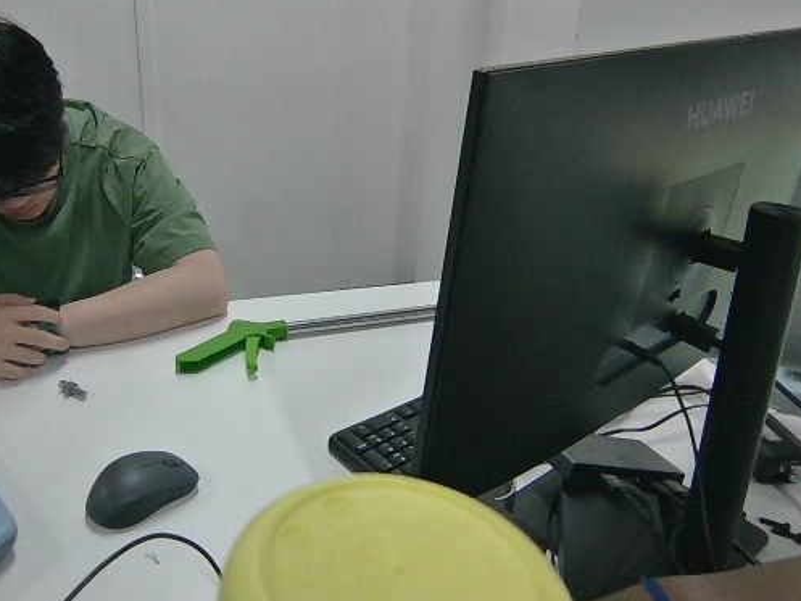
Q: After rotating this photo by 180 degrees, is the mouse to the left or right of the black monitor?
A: right
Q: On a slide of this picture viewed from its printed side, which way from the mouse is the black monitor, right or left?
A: right
